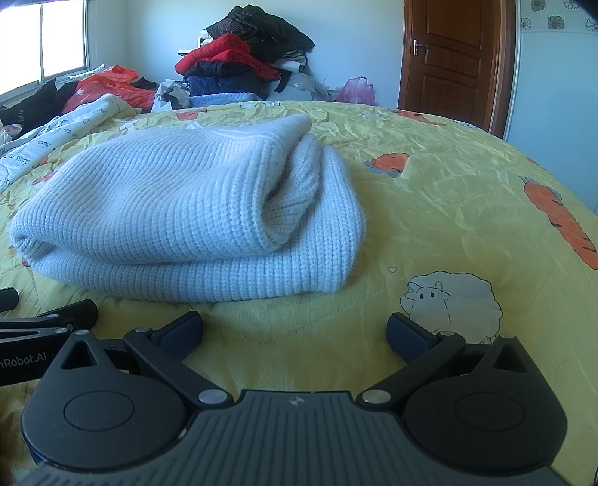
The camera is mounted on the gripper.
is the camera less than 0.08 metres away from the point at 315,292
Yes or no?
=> no
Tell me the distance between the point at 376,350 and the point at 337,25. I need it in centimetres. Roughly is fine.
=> 242 centimetres
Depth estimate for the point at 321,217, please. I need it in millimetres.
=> 145 millimetres
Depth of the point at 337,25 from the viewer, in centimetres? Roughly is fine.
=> 167 centimetres
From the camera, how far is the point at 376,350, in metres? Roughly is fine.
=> 0.13 metres
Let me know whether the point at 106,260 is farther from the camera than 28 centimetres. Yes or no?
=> no
